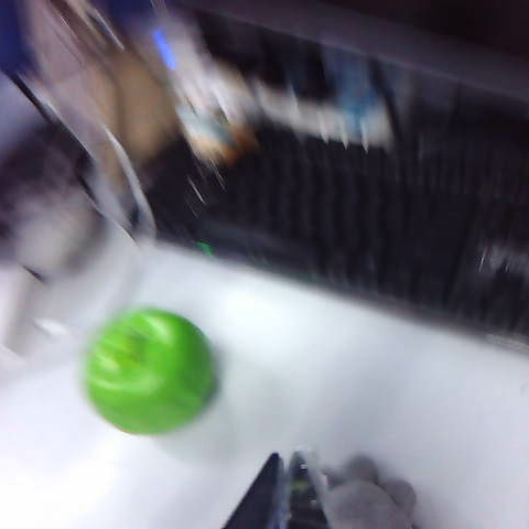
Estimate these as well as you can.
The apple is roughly 3 inches across.
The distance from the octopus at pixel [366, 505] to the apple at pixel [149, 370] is 6 inches.
